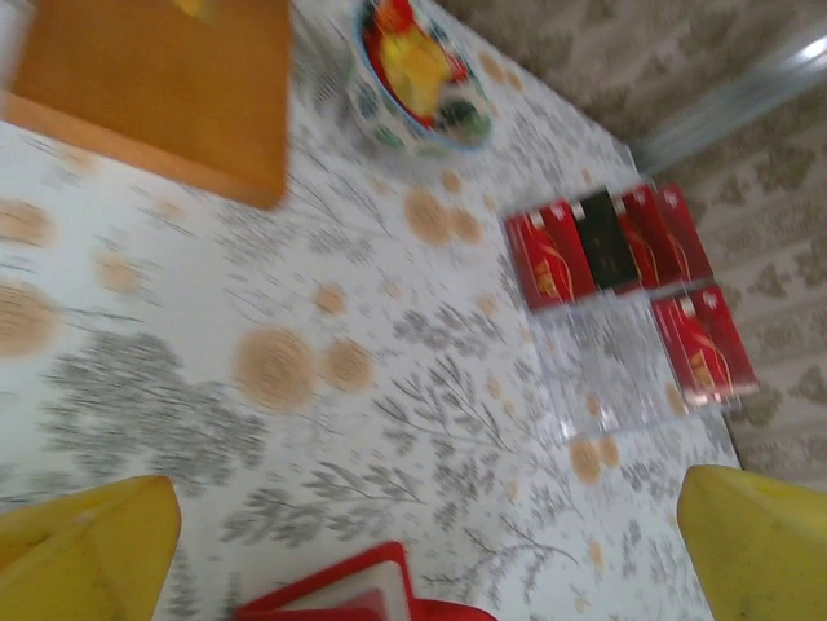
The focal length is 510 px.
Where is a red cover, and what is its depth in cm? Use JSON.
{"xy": [704, 348], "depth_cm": 39.1}
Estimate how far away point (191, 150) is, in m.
0.234
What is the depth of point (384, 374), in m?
0.286
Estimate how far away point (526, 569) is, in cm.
30.5
